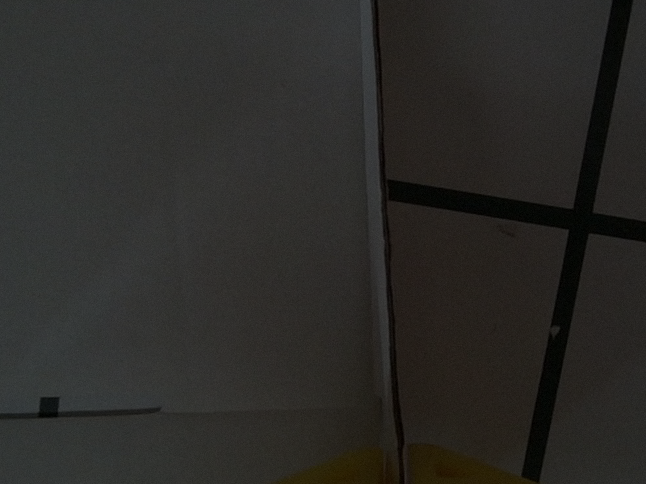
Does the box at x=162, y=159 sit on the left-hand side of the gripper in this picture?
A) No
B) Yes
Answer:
B)
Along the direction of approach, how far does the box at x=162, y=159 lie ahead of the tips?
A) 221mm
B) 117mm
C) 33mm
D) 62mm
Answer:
C)
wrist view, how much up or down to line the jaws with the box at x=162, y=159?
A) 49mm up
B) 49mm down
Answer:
A)
